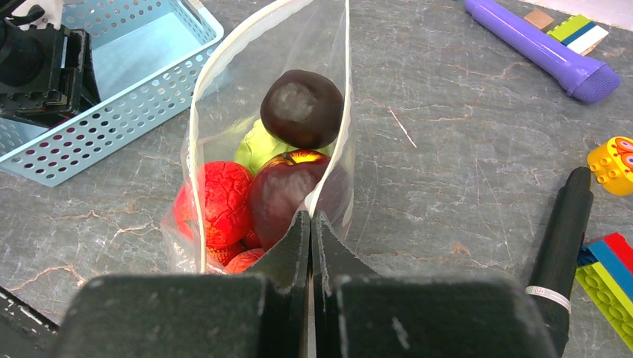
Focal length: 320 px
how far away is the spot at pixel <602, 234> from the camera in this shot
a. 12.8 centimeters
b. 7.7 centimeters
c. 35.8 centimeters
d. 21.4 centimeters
c. 35.8 centimeters
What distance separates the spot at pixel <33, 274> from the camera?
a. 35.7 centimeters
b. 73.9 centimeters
a. 35.7 centimeters
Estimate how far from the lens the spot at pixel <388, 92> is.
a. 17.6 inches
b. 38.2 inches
a. 17.6 inches
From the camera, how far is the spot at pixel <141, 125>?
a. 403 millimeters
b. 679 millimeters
a. 403 millimeters
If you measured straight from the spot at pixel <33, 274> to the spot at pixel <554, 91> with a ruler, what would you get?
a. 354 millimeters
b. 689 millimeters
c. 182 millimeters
b. 689 millimeters
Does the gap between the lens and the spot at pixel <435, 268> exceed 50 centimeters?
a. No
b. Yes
a. No
